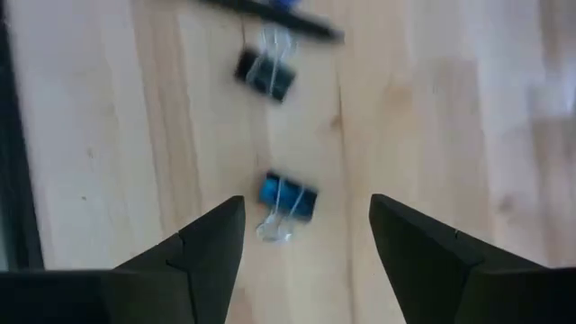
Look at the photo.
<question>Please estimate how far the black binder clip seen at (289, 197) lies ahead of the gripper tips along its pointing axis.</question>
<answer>Roughly 57 millimetres ahead of the tips.</answer>
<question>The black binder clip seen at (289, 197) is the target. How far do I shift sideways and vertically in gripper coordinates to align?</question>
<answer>It's 9 millimetres left and 23 millimetres down.</answer>
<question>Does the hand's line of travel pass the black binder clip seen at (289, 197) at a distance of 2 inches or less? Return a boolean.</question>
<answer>True</answer>
